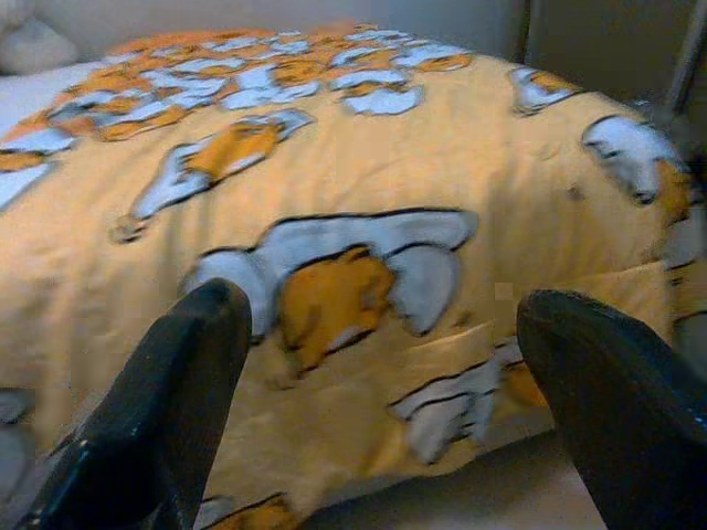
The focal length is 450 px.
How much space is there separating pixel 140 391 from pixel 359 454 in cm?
55.8

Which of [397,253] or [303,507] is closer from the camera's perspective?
[397,253]

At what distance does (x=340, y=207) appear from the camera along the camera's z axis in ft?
1.526

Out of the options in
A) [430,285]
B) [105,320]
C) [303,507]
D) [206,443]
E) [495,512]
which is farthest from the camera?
[495,512]

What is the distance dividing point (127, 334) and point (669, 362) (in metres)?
0.453

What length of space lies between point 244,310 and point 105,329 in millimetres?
392

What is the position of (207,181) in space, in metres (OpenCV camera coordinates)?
(-0.155, -0.084, 0.476)

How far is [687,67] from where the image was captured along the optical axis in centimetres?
108.5

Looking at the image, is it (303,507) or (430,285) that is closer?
(430,285)

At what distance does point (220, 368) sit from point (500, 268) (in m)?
0.472

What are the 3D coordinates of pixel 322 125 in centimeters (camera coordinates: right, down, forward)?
(-4.0, -17.3, 57.2)

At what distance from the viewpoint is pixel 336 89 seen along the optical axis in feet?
2.270

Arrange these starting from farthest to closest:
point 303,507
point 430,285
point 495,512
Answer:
point 495,512 > point 303,507 > point 430,285

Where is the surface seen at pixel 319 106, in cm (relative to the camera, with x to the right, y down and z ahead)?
(-4.7, -21.6, 62.9)

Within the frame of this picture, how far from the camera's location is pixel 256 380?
47.6 cm

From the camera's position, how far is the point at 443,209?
47.8 cm

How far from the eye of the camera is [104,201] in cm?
46.6

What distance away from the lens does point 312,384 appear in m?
0.491

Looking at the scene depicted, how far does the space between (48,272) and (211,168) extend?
0.187 metres

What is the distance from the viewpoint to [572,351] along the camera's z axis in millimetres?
81

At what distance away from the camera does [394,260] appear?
0.474m

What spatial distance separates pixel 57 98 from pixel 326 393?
2.617 feet
